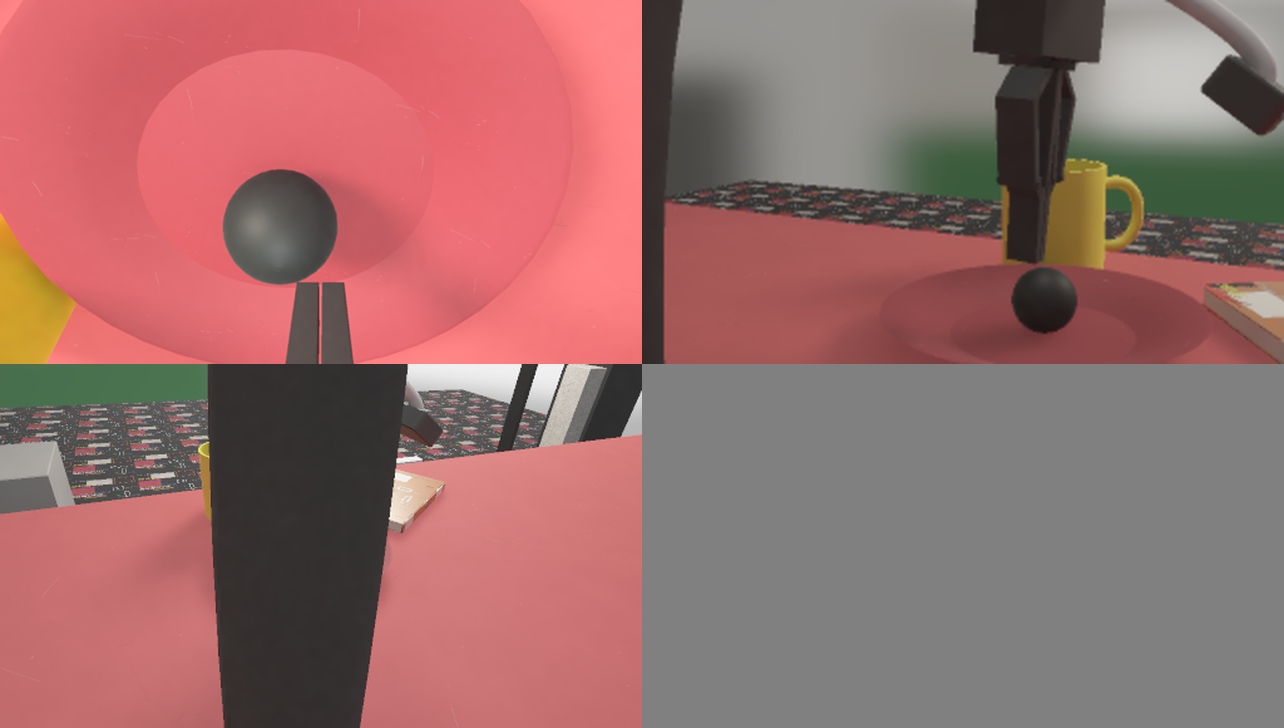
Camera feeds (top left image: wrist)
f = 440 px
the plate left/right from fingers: 2.5 cm to the left
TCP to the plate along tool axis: 4.7 cm
